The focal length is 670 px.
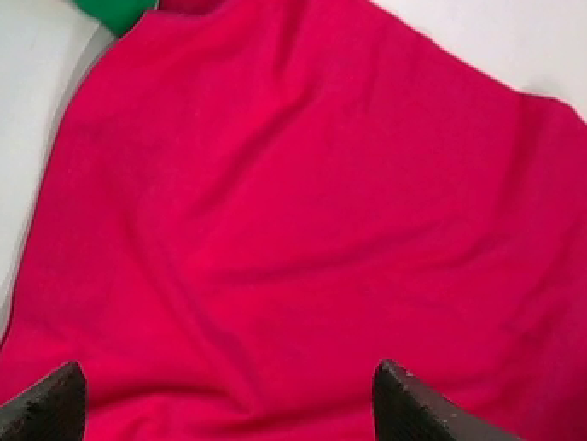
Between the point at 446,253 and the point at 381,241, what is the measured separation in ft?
0.19

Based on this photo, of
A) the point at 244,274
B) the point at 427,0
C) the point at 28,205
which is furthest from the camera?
the point at 427,0

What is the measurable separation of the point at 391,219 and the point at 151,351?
19.9 cm

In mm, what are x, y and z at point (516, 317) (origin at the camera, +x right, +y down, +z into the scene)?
(175, 76, 537)

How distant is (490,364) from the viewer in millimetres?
522

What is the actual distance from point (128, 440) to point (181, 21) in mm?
260

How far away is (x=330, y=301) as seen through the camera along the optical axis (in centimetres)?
46.5

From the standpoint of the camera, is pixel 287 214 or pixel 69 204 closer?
pixel 69 204

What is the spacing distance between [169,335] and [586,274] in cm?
35.6

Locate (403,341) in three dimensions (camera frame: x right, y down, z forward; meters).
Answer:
(0.080, 0.087, 0.488)

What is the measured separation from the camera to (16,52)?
15.21 inches

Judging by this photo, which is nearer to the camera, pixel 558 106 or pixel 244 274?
pixel 244 274

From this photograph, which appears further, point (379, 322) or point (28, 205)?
point (379, 322)

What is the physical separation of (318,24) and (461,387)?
0.28m

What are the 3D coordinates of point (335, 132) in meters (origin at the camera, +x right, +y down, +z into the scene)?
(0.028, -0.061, 0.474)

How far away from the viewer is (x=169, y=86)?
422 mm

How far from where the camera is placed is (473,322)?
1.701 feet

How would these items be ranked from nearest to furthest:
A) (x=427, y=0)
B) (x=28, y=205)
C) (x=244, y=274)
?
(x=28, y=205)
(x=244, y=274)
(x=427, y=0)

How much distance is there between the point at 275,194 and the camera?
0.45 meters

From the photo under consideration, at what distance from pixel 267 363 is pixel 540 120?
0.29 metres

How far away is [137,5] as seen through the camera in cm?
40.3

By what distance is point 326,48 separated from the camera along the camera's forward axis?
474 millimetres

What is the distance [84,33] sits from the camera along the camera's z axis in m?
0.41
